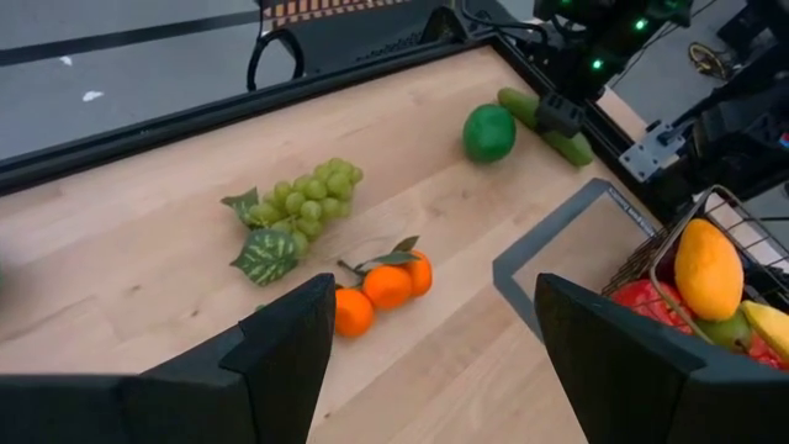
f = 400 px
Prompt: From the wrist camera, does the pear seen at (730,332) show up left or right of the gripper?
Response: right

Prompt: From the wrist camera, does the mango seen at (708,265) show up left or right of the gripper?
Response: right

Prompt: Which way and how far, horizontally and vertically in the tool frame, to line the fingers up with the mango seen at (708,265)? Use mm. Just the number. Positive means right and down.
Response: (305, 120)

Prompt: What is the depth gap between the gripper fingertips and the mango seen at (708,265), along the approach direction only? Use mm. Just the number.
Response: 269

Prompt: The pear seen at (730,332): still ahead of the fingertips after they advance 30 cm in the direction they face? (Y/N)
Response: N.

